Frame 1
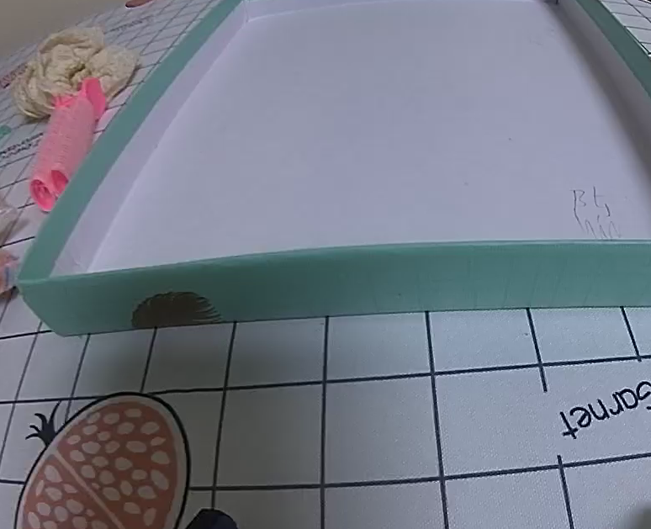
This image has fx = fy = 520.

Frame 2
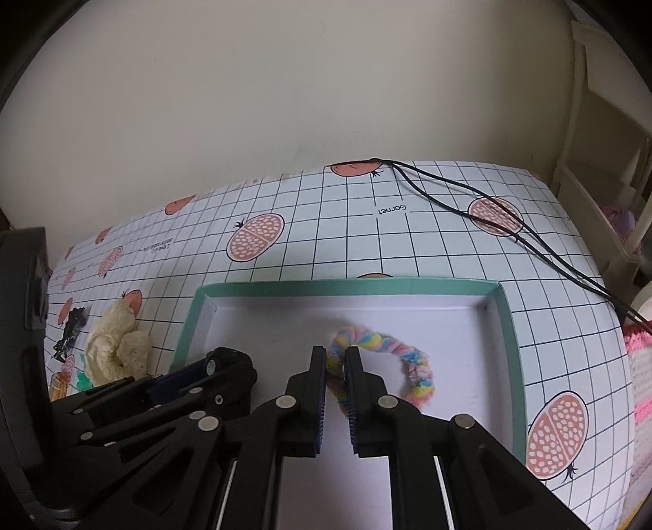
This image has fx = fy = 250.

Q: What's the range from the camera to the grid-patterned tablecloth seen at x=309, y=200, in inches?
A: 10.7 inches
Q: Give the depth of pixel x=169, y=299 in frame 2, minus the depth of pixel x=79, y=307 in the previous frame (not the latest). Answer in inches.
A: 2.9 inches
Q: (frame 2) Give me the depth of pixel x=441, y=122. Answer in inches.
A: 10.5 inches
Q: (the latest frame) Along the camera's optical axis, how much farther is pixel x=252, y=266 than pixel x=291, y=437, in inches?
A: 6.5 inches
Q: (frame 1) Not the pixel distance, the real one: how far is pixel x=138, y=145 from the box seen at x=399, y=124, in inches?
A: 4.7 inches
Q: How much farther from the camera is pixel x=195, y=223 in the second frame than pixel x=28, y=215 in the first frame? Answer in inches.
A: 2.3 inches
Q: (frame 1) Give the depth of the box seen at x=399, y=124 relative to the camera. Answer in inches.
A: 8.4 inches
